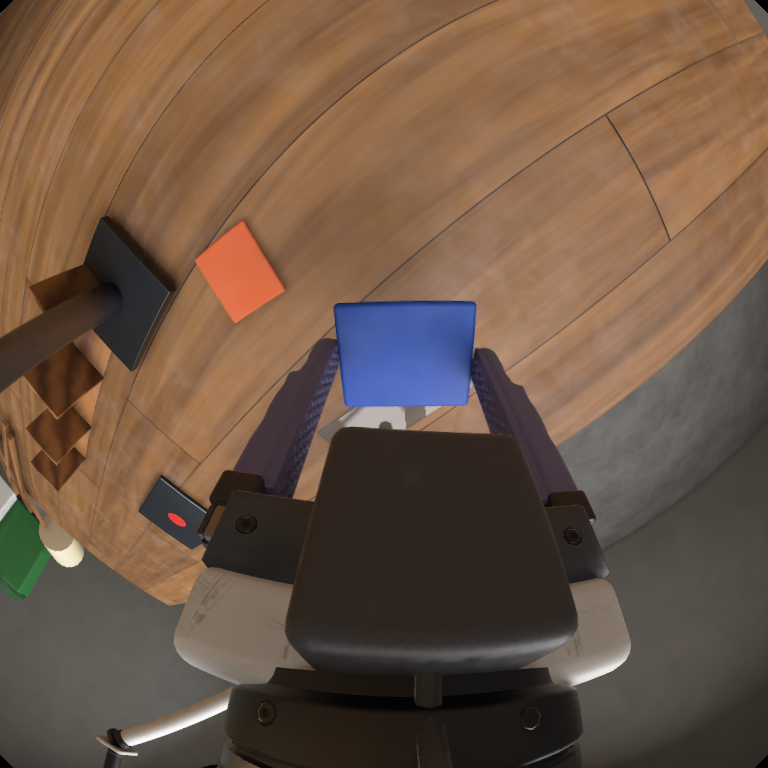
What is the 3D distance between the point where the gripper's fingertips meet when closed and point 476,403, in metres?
0.150

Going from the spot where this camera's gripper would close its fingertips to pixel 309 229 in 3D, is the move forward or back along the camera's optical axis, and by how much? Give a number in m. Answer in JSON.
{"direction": "forward", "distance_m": 0.054}

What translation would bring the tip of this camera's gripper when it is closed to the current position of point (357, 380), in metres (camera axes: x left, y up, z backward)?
(0.026, -0.012, -0.003)

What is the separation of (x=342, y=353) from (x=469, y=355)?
0.065m

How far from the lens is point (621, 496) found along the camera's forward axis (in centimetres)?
162.9

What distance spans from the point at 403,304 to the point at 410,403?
0.183 ft

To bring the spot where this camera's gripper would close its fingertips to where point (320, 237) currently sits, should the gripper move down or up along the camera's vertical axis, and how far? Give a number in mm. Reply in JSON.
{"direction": "up", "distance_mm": 97}

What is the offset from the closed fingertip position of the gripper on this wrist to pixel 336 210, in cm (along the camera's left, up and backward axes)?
(4.7, 11.5, -4.6)

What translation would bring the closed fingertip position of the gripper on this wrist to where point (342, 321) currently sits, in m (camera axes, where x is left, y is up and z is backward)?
(0.032, 0.016, 0.013)

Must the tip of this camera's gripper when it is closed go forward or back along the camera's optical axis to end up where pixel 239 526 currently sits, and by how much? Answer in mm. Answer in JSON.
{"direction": "back", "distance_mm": 113}

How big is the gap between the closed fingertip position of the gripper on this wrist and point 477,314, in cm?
11.3

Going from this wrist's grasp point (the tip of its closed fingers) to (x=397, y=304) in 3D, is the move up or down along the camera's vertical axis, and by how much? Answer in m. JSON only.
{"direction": "up", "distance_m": 0.023}

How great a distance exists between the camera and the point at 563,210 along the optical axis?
200 mm

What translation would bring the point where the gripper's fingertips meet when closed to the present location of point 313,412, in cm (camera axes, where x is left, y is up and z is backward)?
(3.8, -2.5, 4.9)

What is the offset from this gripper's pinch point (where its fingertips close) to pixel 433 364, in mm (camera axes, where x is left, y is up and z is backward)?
(-14, -4, 4)

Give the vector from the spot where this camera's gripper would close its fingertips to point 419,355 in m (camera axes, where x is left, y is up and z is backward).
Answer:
(-0.006, 0.000, 0.006)

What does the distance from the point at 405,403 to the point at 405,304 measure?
0.183 feet

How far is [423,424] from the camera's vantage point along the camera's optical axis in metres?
0.308

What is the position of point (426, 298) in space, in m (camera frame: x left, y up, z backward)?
(-0.033, 0.067, -0.246)

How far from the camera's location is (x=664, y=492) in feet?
5.358
